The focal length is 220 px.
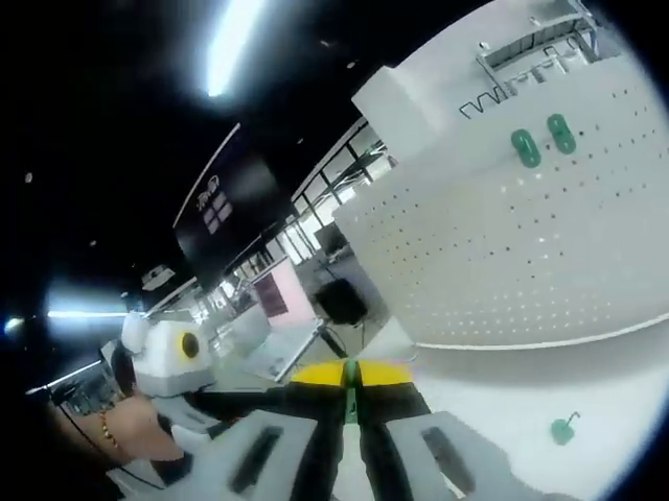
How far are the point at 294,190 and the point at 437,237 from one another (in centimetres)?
557.8

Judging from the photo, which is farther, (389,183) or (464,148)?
(389,183)

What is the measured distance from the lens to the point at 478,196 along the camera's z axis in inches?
9.25

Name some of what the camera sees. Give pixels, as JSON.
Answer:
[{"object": "hook", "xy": [351, 388]}]

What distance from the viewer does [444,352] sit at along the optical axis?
413 mm

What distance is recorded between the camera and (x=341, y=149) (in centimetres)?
404.1

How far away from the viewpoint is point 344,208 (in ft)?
1.360

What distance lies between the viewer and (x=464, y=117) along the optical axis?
1.899m

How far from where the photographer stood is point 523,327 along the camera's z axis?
0.865ft

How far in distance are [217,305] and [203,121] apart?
5099mm

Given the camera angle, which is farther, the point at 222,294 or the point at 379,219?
the point at 222,294

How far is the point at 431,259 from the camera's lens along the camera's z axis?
0.339 metres

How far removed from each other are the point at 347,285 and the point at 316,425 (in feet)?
8.710

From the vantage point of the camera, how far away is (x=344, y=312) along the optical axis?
2.687m

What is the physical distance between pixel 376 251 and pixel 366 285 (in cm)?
232.7

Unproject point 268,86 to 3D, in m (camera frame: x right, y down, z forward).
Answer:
(-0.833, -1.786, 1.691)

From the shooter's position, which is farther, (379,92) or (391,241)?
(379,92)

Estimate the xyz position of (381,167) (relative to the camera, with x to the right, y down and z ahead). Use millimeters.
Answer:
(594, -1596, 3709)
